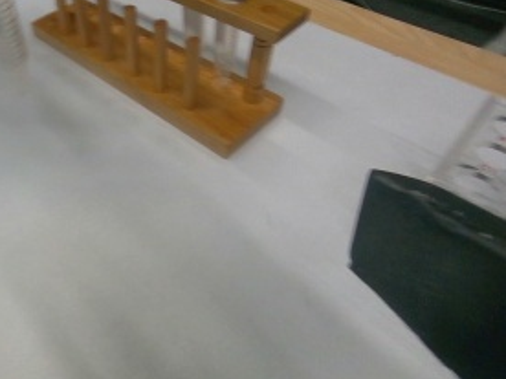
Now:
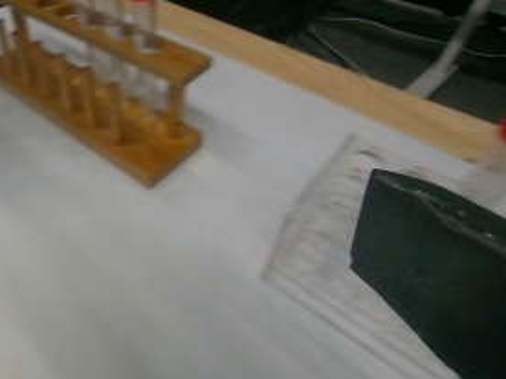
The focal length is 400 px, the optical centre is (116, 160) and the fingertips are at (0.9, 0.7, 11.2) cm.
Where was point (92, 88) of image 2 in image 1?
[163, 46]
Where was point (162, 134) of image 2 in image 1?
[237, 99]
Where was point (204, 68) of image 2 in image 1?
[300, 21]
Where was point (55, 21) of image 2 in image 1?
out of view
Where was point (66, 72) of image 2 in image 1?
[131, 30]
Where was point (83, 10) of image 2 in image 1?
out of view
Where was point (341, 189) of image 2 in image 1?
[485, 160]
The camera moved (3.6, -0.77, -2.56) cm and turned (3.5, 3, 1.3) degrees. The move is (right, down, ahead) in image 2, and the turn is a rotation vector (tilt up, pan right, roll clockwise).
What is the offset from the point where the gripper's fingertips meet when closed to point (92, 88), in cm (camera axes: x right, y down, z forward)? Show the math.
Same point in image 1: (163, 46)
Lens distortion: small
With the camera's turn undone = (163, 46) rotated by (-3.5, -3, -1.3) degrees = (139, 72)
Parallax in x = 139 - 92 = 47 px
Pixels from centre = 139 - 116 = 23 px
Depth = (focal length × move right - pixels from centre × move ahead) / parallax = (400 × 3.6 - 23 × (-2.56)) / 47 = (1440 - (-58.88)) / 47 = 1498.88 / 47 = 31.9 cm
Right of the camera = (x - centre x) × depth / focal length = (92 - 116) × 31.9 / 400 = -1.9 cm
Down from the camera = (y - centre y) × depth / focal length = (88 - 160) × 31.9 / 400 = -5.7 cm
Offset = (right, down, depth) - fingertips = (-1.9, -5.7, 31.9) - (0.9, 0.7, 11.2) = (-2.8, -6.4, 20.7) cm
Would closing now pinch that exact spot? no
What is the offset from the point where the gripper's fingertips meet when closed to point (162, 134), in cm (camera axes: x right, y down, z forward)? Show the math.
Same point in image 1: (237, 99)
Lens distortion: small
With the camera's turn undone = (237, 99) rotated by (-3.5, -3, -1.3) degrees = (213, 122)
Parallax in x = 213 - 162 = 51 px
Pixels from centre = 213 - 116 = 97 px
Depth = (focal length × move right - pixels from centre × move ahead) / parallax = (400 × 3.6 - 97 × (-2.56)) / 51 = (1440 - (-248.32)) / 51 = 1688.32 / 51 = 33.1 cm
Right of the camera = (x - centre x) × depth / focal length = (162 - 116) × 33.1 / 400 = 3.8 cm
Down from the camera = (y - centre y) × depth / focal length = (134 - 160) × 33.1 / 400 = -2.2 cm
Offset = (right, down, depth) - fingertips = (3.8, -2.2, 33.1) - (0.9, 0.7, 11.2) = (2.9, -2.9, 21.9) cm
Would closing now pinch that exact spot? no
